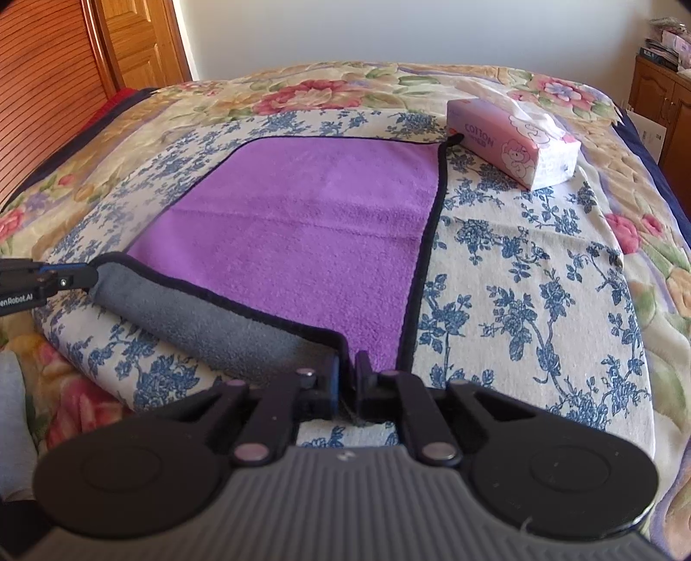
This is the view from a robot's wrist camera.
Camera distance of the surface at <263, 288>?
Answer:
227 millimeters
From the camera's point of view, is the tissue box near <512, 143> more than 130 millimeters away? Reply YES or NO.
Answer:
YES
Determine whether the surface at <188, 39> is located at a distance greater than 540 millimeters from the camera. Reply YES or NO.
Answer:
YES
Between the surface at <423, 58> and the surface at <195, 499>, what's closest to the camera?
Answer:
the surface at <195, 499>
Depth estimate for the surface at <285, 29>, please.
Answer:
1272 millimeters
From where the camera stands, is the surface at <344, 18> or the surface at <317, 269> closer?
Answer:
the surface at <317, 269>
